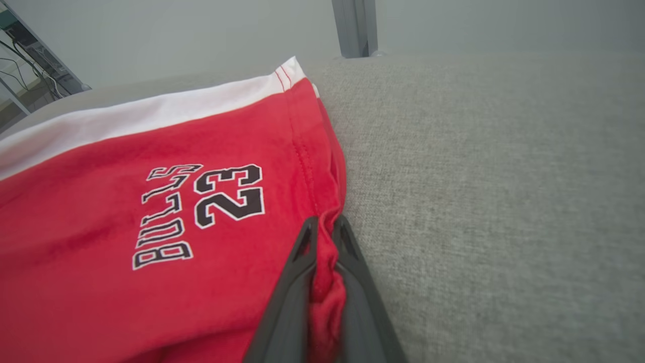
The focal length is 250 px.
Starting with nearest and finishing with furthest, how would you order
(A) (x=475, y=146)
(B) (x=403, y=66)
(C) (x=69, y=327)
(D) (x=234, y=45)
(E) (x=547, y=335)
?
(E) (x=547, y=335) → (C) (x=69, y=327) → (A) (x=475, y=146) → (B) (x=403, y=66) → (D) (x=234, y=45)

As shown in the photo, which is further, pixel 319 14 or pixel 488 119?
pixel 319 14

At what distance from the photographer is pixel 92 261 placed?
10.3 cm

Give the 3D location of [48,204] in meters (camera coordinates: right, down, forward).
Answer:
(-0.142, 0.002, 0.124)

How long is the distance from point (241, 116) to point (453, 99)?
123 mm

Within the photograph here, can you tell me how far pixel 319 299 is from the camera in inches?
2.87

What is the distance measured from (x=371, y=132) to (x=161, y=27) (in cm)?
68.9

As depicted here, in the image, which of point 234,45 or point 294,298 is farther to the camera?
point 234,45

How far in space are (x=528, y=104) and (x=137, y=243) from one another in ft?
0.652

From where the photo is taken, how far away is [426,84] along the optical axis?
0.158 m

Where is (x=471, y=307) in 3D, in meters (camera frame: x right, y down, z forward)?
(0.045, 0.032, 0.073)

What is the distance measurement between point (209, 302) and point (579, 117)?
17.8 cm

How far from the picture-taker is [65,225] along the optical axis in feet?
0.377

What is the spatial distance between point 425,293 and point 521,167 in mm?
69

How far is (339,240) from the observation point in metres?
0.087

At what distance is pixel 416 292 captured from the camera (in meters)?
0.080

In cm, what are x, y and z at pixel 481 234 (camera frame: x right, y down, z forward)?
(5.6, 1.2, 8.7)

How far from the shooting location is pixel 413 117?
0.449ft

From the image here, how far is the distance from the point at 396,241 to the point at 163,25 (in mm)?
738

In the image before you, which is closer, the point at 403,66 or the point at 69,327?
the point at 69,327

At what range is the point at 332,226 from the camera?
9.3 cm

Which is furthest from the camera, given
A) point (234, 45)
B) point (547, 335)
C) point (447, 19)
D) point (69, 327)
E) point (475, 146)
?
point (234, 45)

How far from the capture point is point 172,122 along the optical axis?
0.151 meters
